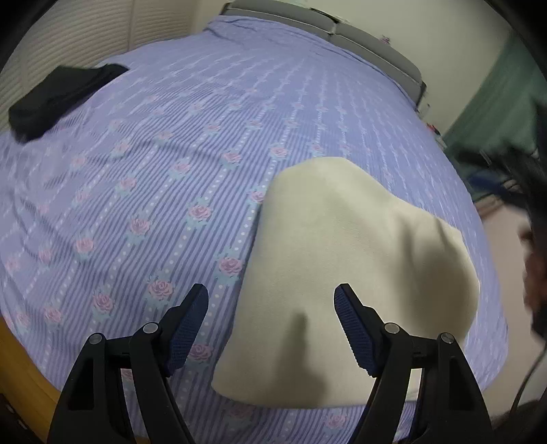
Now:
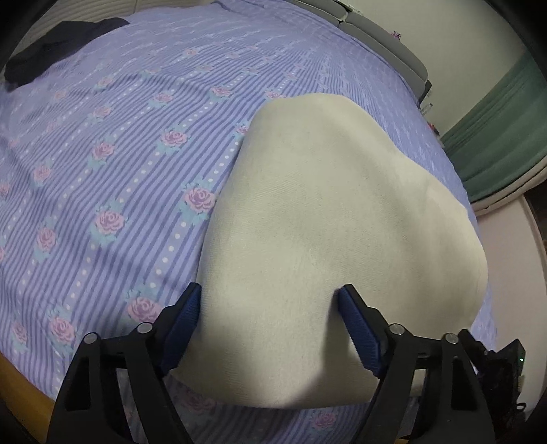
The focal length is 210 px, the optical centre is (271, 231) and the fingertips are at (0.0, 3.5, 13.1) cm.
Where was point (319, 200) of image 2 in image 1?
[324, 263]
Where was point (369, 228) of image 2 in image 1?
[362, 278]
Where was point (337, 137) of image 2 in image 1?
[337, 205]
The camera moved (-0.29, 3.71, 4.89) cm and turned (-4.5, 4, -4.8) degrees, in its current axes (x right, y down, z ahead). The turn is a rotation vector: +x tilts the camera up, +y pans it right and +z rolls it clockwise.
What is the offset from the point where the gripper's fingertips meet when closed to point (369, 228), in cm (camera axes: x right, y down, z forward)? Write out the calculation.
Match in image 1: (362, 278)
Lens distortion: too large to triangulate
Depth ≈ 12.9 cm
Right of the camera ≈ 6.5 cm
Down from the camera ≈ -0.2 cm
From the fingertips = (right, down, depth) - fingertips = (6.5, -0.2, 12.9) - (0.0, 3.5, 13.1) = (6.5, -3.7, -0.2) cm
Would the fingertips close on that exact spot? no
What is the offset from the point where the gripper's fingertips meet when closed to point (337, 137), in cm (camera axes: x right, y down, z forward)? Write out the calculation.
Match in image 1: (337, 205)
Lens distortion: too large to triangulate
Depth ≈ 13.8 cm
Right of the camera ≈ 4.8 cm
Down from the camera ≈ -7.0 cm
From the fingertips = (right, down, depth) - fingertips = (4.8, -7.0, 13.8) - (0.0, 3.5, 13.1) = (4.8, -10.5, 0.7) cm
Would the fingertips close on that exact spot? no
